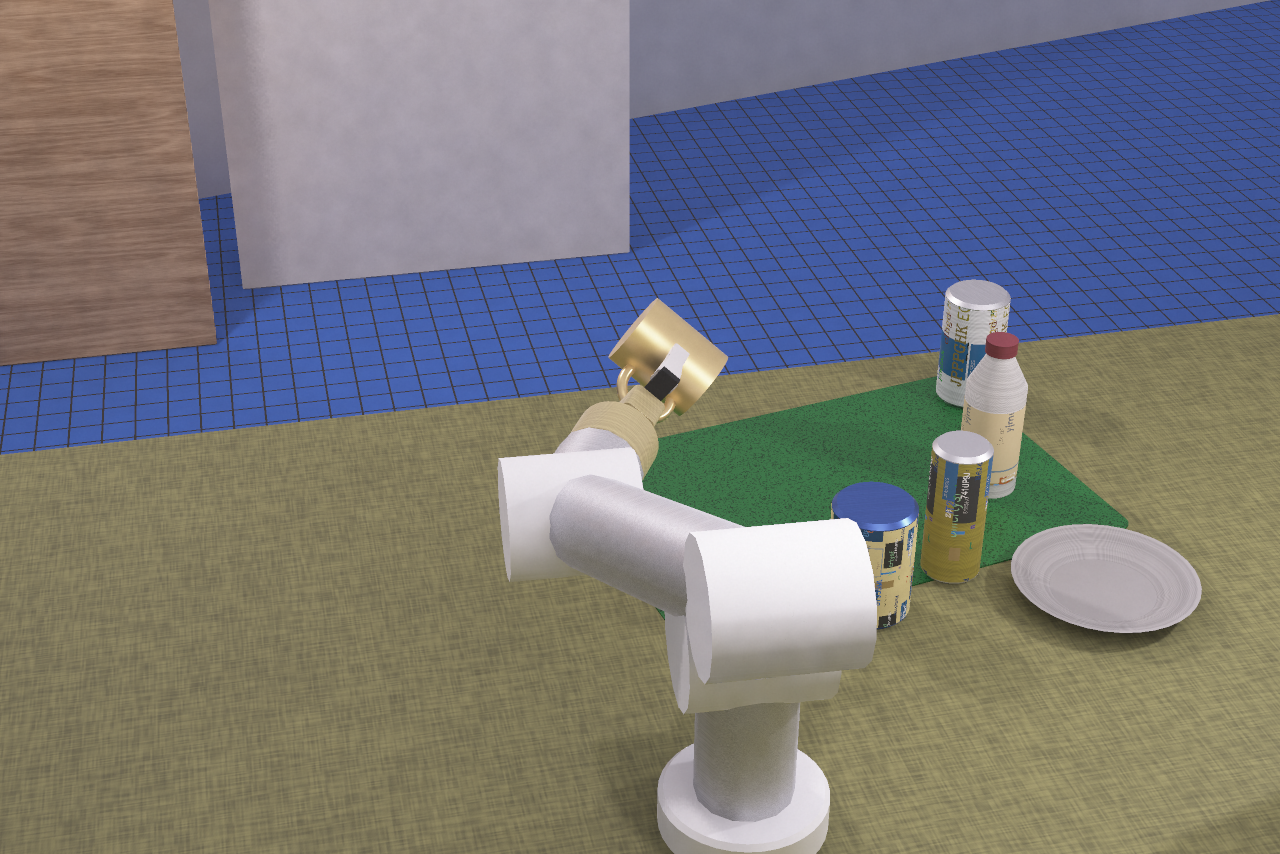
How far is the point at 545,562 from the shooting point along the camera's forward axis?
1.400m

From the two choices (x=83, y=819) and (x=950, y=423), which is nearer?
(x=83, y=819)

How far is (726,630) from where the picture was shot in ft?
3.695

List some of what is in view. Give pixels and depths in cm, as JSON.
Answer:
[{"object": "bottle", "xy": [998, 408], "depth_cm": 169.6}, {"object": "can", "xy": [956, 506], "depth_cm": 157.9}]

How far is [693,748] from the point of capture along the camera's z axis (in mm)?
1384

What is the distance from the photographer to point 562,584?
1.626 m

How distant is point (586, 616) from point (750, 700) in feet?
1.181

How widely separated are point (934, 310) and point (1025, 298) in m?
0.190

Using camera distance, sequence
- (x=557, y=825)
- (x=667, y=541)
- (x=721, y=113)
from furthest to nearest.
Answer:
(x=721, y=113) > (x=557, y=825) > (x=667, y=541)

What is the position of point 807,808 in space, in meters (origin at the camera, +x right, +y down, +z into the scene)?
(0.123, 0.279, 1.328)

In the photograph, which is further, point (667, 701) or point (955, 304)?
point (955, 304)

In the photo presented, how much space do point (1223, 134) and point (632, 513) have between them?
3320 millimetres

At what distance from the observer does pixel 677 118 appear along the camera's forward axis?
430.4cm

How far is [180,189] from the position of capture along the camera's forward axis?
3153 millimetres

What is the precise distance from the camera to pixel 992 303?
183.5cm

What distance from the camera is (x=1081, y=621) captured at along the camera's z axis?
1.555m

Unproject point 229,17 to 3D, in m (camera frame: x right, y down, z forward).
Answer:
(-0.733, -0.732, 3.240)

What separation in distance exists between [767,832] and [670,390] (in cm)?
39.6
